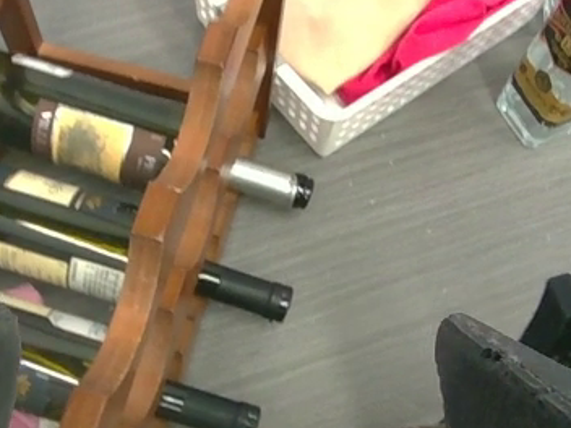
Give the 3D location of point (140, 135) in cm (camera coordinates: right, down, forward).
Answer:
(-11.2, -6.0, 53.2)

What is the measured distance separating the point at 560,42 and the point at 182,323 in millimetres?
354

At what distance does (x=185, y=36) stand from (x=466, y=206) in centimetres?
30.2

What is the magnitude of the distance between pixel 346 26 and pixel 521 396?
50.6cm

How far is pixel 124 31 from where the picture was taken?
2.167 ft

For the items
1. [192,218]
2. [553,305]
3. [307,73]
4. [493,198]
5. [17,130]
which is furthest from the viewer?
[493,198]

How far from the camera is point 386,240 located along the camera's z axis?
0.600 meters

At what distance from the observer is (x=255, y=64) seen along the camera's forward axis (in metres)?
0.490

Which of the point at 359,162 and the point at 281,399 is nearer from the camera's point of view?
the point at 281,399

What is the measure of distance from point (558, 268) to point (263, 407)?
27.6 centimetres

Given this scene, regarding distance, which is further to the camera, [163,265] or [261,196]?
[261,196]

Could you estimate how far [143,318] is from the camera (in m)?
0.308

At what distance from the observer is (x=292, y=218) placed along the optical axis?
0.600 meters

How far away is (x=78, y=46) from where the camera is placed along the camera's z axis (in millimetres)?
650

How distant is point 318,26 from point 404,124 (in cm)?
12.8

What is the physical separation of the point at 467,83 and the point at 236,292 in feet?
1.020

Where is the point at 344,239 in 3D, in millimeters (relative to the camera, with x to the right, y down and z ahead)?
(49, 22, 597)

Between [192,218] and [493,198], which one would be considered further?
[493,198]

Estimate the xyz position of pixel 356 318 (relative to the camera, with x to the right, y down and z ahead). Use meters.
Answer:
(0.056, 0.085, 0.570)

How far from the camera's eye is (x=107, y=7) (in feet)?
2.199

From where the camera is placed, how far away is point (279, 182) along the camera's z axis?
1.854ft

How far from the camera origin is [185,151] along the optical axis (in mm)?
340

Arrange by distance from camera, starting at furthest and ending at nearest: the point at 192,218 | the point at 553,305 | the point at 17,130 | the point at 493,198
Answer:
the point at 493,198 > the point at 17,130 > the point at 192,218 > the point at 553,305
